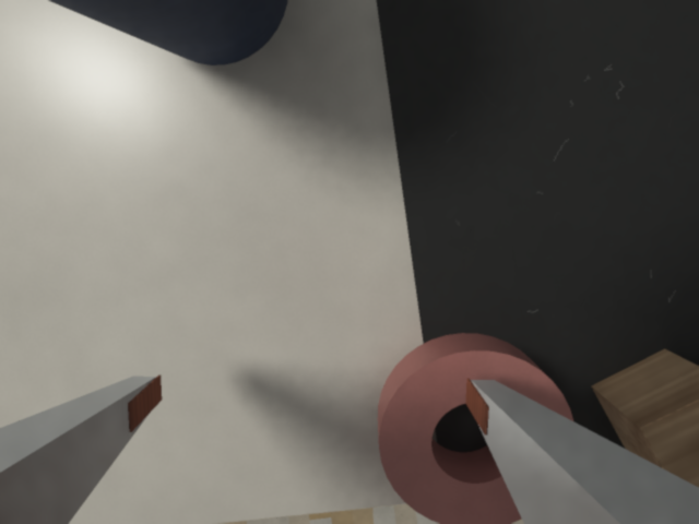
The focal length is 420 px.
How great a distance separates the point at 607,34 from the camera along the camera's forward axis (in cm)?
14.7

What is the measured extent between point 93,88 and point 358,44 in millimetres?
100

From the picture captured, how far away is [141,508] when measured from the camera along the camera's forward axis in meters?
0.185

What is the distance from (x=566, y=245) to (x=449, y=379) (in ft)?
0.221

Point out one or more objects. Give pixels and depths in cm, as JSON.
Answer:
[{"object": "cube", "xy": [656, 412], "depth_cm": 13.9}]

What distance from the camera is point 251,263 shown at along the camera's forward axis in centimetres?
16.6

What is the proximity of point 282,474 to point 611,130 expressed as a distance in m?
0.186

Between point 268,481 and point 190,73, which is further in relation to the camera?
point 268,481

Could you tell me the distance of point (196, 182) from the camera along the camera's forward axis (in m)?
0.162

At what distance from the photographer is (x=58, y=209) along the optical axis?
0.166 meters

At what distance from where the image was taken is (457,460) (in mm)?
168

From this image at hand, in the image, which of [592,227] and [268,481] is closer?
[592,227]

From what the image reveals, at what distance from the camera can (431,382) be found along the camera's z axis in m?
0.150

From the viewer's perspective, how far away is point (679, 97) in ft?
0.490

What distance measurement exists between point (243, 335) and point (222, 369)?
0.056ft

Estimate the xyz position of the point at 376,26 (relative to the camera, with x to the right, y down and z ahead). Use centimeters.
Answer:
(1.0, -8.4, 15.1)

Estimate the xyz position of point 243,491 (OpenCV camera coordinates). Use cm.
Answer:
(-4.6, 9.9, 18.2)

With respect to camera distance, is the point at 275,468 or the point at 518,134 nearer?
the point at 518,134
